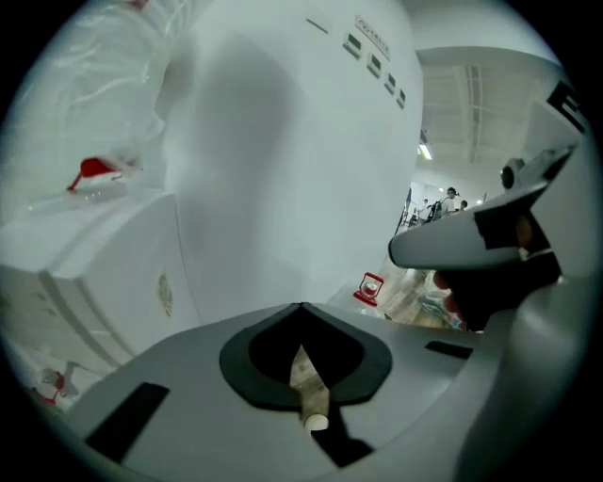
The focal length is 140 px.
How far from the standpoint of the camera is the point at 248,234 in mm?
344

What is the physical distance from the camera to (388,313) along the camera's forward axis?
3.303ft

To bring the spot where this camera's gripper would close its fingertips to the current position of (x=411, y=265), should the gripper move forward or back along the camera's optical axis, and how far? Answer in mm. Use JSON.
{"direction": "back", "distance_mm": 25}

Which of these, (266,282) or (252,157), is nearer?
(252,157)

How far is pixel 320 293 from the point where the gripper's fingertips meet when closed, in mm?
584

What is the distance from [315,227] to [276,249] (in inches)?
5.68

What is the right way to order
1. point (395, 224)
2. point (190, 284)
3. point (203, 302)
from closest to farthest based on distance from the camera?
point (190, 284) → point (203, 302) → point (395, 224)

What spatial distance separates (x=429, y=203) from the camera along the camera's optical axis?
3.517 metres

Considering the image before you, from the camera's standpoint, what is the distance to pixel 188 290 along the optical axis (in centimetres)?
30.0

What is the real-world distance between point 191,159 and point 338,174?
393 mm

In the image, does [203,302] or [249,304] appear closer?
[203,302]

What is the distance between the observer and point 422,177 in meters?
3.567

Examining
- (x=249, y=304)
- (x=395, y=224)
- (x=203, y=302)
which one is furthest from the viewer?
(x=395, y=224)

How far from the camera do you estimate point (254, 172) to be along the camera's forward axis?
11.50 inches

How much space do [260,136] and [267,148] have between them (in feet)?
0.100

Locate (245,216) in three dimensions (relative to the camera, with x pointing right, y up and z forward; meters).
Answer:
(-0.133, 0.051, 0.322)

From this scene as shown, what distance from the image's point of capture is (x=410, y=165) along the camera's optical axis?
0.675 metres

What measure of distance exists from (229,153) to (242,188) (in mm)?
79

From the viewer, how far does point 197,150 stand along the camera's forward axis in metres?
0.210

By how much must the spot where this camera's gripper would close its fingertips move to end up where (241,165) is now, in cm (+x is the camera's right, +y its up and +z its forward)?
(-13.5, 21.0, 16.0)

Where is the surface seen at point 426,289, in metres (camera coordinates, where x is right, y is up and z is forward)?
(1.250, -0.512, 1.108)

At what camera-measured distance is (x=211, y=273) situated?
1.070ft

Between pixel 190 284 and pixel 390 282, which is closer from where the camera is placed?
pixel 190 284

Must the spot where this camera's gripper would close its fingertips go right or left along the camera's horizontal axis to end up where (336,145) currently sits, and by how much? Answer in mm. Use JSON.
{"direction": "right", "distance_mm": 97}

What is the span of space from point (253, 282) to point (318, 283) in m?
0.300

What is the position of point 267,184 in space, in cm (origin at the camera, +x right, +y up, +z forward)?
(-8.1, 12.9, 31.8)

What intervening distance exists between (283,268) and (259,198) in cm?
23.9
